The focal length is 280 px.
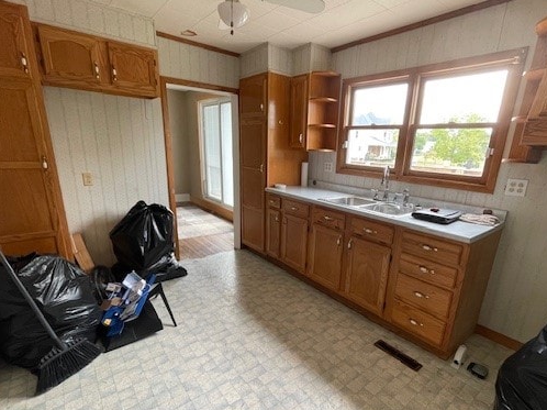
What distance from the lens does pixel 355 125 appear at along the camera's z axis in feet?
9.90

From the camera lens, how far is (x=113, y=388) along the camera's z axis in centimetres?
162

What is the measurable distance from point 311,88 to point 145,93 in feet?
5.24

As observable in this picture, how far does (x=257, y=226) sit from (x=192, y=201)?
11.6 feet

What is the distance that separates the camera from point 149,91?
2675 mm

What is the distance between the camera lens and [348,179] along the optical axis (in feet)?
10.1

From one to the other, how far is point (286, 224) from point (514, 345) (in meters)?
2.19

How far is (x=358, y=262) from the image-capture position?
2.27m

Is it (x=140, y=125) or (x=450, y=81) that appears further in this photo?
(x=140, y=125)

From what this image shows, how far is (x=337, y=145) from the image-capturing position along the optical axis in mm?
3166

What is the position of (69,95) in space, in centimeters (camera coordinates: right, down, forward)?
(-174, -93, 268)

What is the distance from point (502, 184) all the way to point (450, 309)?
101cm

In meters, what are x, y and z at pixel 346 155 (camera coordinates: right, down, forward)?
(0.83, -0.54, 3.12)

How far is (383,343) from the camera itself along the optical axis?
6.41ft

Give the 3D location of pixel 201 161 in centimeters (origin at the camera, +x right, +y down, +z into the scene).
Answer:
(-146, -88, 612)

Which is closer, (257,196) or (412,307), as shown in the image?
(412,307)

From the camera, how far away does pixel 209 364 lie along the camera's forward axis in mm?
1790

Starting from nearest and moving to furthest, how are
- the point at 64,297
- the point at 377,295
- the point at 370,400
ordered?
the point at 370,400 < the point at 64,297 < the point at 377,295

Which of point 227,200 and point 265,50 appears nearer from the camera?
point 265,50

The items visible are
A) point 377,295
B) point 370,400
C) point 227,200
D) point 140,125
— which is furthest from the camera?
point 227,200

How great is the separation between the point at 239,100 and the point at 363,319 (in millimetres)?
2826

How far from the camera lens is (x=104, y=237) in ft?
9.77

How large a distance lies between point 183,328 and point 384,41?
302 centimetres
